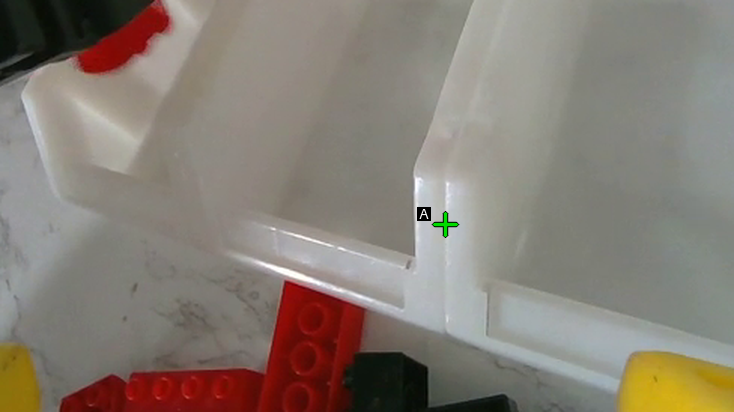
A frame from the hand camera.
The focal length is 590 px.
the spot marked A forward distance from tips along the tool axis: 4 inches
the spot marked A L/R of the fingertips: Right
